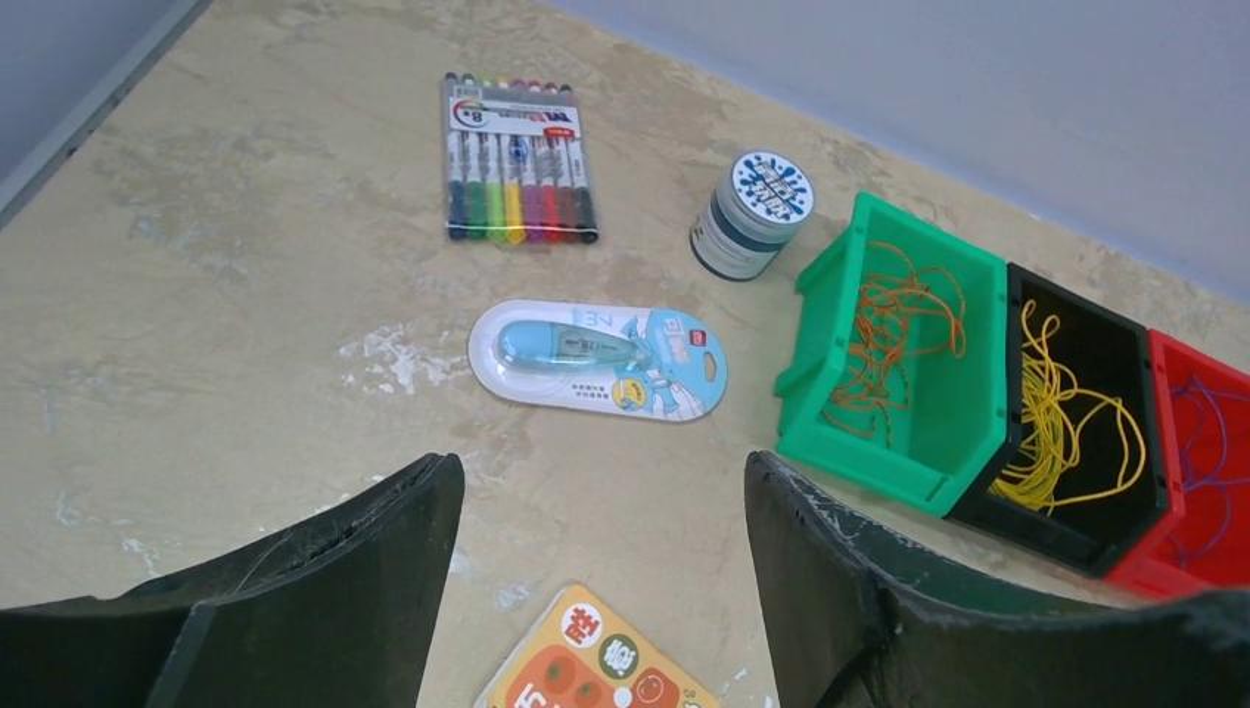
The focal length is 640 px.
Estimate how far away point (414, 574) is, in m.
0.115
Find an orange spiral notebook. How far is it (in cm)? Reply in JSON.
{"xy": [584, 663], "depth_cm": 32.6}
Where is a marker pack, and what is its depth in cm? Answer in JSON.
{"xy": [518, 177], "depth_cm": 43.7}
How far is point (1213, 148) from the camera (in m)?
0.517
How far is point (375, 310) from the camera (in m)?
0.381
